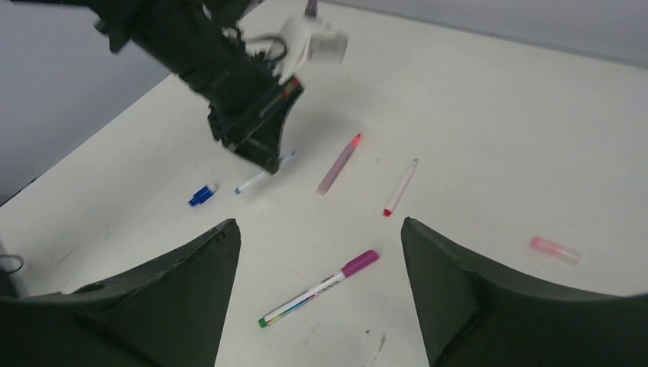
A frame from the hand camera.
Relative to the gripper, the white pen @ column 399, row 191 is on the right.
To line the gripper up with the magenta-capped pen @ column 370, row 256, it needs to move 0.049 m right.
